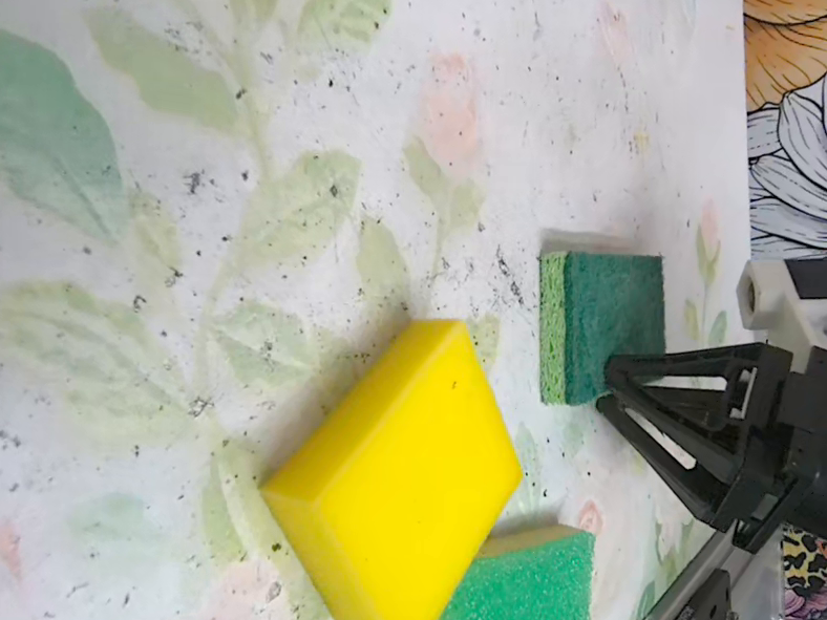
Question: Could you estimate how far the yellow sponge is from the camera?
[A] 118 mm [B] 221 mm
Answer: [B] 221 mm

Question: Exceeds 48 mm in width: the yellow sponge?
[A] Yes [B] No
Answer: [A] Yes

